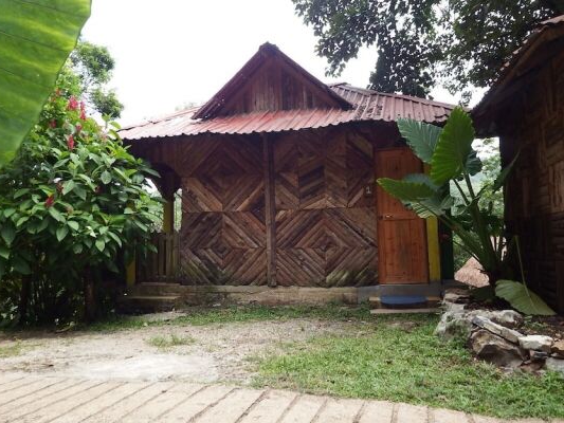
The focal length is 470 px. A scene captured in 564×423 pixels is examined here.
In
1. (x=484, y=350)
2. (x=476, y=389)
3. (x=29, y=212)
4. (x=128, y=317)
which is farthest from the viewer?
(x=128, y=317)

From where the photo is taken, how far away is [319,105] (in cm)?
758

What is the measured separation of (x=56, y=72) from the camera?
31 centimetres

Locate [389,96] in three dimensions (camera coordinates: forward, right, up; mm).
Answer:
(7973, 1842, 1960)

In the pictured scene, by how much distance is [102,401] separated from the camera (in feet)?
9.30

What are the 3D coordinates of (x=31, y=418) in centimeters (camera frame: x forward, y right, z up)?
(255, -138, -114)

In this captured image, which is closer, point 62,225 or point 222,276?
point 62,225

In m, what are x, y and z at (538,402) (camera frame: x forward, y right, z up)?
(2.77, 1.51, -1.13)

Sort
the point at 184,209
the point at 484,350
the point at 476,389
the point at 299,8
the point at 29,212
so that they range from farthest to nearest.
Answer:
the point at 299,8, the point at 184,209, the point at 29,212, the point at 484,350, the point at 476,389

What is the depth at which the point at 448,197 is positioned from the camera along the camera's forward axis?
5.24 m

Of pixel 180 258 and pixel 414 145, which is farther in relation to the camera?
pixel 180 258

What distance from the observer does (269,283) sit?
729 centimetres

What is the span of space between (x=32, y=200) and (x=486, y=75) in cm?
815

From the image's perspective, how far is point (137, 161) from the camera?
21.3 ft

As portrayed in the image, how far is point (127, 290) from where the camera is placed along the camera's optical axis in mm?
7644

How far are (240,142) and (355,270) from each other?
9.05ft

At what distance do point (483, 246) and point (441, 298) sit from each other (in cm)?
149

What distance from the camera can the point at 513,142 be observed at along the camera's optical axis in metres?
6.47

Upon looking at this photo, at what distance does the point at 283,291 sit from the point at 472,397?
14.5 feet

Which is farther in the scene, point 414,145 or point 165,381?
point 414,145

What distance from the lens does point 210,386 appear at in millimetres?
3133

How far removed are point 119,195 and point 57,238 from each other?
3.90 feet

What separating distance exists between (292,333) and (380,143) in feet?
11.1
